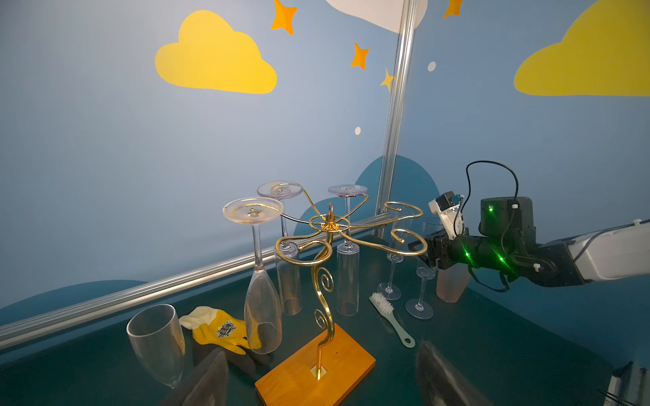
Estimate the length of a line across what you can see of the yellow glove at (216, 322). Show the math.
Actual size ≈ 7.7 cm
Opposite edges: (211, 343), (220, 309)
Size in pixels = √((220 - 211)² + (343 - 309)²) = 35 px
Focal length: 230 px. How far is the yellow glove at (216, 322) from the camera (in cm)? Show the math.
Depth = focal length · actual size / size in pixels = 230 · 7.7 / 35 = 50.6 cm
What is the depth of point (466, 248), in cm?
44.1
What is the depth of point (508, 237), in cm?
37.0
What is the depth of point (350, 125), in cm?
74.9
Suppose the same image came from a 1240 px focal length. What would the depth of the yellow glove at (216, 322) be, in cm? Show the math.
Depth = focal length · actual size / size in pixels = 1240 · 7.7 / 35 = 272.8 cm
